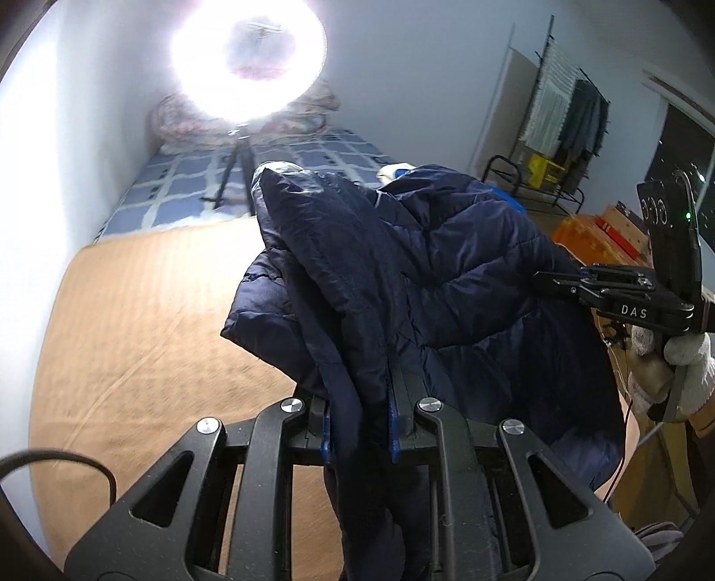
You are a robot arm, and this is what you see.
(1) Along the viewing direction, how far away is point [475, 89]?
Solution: Depth: 143.2 cm.
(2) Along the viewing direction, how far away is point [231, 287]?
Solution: Depth: 34.9 cm.
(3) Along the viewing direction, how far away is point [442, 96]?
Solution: Depth: 141.6 cm.
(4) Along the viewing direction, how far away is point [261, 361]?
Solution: Depth: 27.7 cm.
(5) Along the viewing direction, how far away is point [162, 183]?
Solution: Depth: 59.5 cm.
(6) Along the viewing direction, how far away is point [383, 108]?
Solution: Depth: 136.0 cm.
